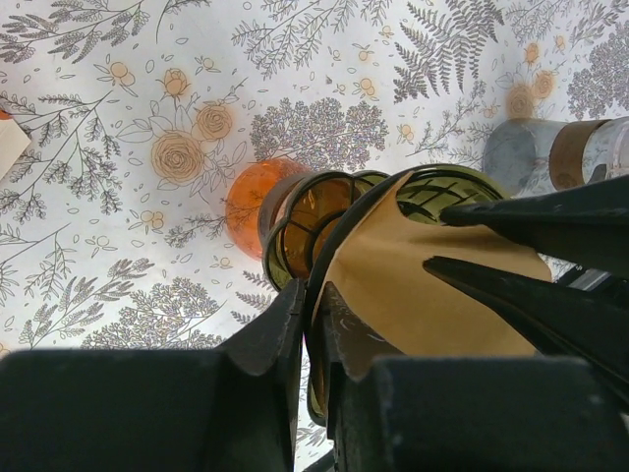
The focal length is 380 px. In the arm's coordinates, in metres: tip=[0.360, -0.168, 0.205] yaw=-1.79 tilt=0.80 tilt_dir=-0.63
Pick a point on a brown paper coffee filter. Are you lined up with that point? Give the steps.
Brown paper coffee filter: pixel (432, 295)
Going straight down, the gripper lands at: (225, 230)
Error right in the picture ~ 0.045 m
Error up in the picture ~ -0.002 m
Picture right, in the arm's axes = (cos(yaw), sin(yaw)) = (cos(-1.79), sin(-1.79)) = (-0.217, -0.976)
Picture up, in the arm's axes = (-sin(yaw), cos(yaw)) = (0.976, -0.217)
Move = error right * picture right + error up * picture up = 0.045 * (-0.217, -0.976) + (-0.002) * (0.976, -0.217) = (-0.012, -0.043) m
Target = tip + move = (0.360, -0.168) + (-0.012, -0.043) = (0.348, -0.211) m
Distance to move = sqrt((-0.012)**2 + (-0.043)**2) = 0.045 m
Lined up (within 0.02 m)? 0.045 >= 0.02, so no
